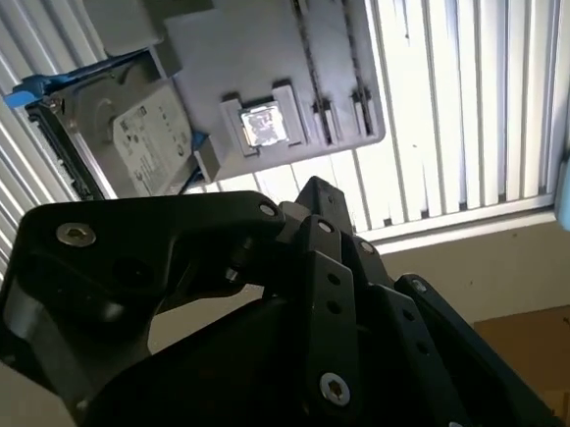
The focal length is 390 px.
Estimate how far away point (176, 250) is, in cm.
8.8
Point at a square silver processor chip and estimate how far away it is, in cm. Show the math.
Position in the image: (264, 128)
Edges: (258, 106), (268, 145)
Apparent span = sqrt((268 - 258)**2 + (145 - 106)**2) = 40 px
Real span ~ 3.5 cm
Depth = focal length * real span / apparent span = 390 * 3.5 / 40 = 34.1 cm
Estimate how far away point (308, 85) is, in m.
0.335
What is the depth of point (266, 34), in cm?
31.5
